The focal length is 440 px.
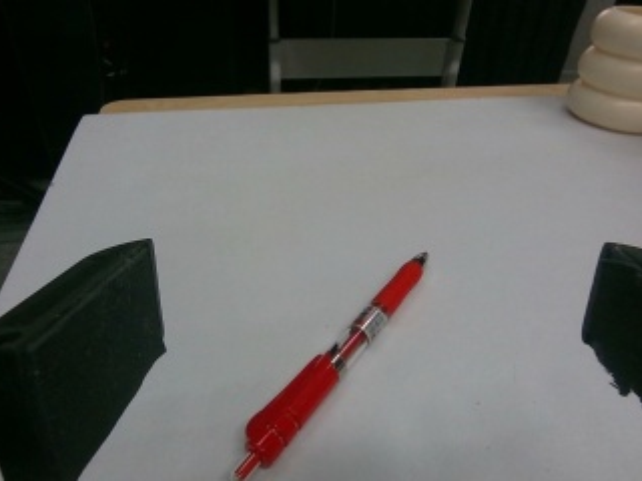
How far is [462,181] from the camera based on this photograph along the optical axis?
32.5 centimetres

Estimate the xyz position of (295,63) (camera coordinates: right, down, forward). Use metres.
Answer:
(-0.098, -0.705, 1.732)

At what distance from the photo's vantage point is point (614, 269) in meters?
0.079

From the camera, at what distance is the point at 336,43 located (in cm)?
170.9

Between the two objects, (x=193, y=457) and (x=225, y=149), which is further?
(x=225, y=149)

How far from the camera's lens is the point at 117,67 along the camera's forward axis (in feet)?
5.413

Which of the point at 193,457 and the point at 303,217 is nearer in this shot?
the point at 193,457

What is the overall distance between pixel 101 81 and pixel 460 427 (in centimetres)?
138.9

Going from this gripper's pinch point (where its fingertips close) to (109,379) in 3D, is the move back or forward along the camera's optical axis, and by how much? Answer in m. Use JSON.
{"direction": "back", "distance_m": 0.040}

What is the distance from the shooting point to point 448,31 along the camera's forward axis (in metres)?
1.920

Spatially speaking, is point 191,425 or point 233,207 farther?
point 233,207

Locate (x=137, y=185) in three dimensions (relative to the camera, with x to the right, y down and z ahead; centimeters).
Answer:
(-12.7, -3.8, 30.4)

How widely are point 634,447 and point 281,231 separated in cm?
19.6

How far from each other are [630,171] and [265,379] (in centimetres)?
34.6

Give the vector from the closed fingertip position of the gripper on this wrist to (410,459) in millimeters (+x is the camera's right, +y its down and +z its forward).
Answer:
(20, 72, 43)

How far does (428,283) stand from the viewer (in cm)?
23.2

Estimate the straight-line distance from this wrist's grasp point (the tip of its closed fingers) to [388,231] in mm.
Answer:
160

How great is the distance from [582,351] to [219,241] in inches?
7.73

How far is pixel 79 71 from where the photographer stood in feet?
3.889

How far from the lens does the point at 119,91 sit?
154.6 centimetres

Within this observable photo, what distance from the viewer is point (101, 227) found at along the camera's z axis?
10.41 inches

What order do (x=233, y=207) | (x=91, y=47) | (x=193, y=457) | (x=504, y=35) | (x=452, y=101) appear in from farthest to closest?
(x=504, y=35)
(x=91, y=47)
(x=452, y=101)
(x=233, y=207)
(x=193, y=457)

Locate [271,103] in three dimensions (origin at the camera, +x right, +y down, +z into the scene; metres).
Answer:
(-0.056, -0.156, 0.497)

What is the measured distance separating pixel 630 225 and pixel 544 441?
194 mm

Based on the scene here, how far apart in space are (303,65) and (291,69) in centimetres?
5.1

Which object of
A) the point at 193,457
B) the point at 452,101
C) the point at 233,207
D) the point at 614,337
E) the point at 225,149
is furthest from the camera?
the point at 452,101

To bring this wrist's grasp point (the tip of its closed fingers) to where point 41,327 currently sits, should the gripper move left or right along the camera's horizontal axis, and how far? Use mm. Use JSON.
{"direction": "left", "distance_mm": 51}
